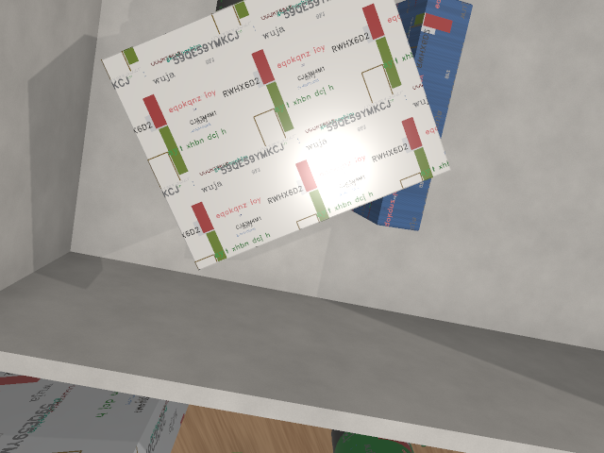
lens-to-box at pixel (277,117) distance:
36.8 cm.
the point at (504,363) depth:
46.2 cm.
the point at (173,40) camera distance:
35.5 cm.
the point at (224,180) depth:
37.6 cm.
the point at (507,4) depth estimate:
49.4 cm.
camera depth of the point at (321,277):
53.7 cm.
